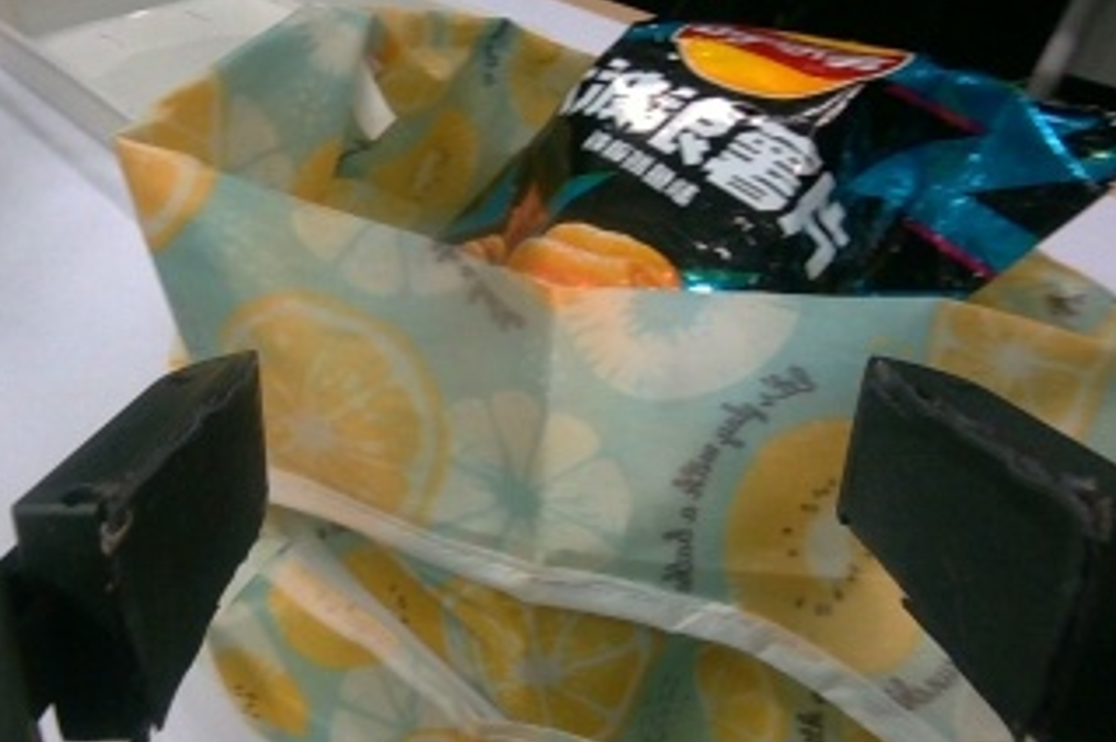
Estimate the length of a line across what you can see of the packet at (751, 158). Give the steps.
Actual size: about 14.4 cm
Edges: (531, 147), (1114, 177)
Size in the image = sqrt((1114 - 531)^2 + (177 - 147)^2) = 584 px
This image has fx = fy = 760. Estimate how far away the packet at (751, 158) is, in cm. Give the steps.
Distance = focal length * actual size / size in the image = 760 * 14.4 / 584 = 18.7 cm
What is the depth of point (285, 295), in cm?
14.3
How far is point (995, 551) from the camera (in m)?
0.072
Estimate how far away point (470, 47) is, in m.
0.250
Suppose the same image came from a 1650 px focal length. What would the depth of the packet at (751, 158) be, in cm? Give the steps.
Distance = focal length * actual size / size in the image = 1650 * 14.4 / 584 = 40.7 cm
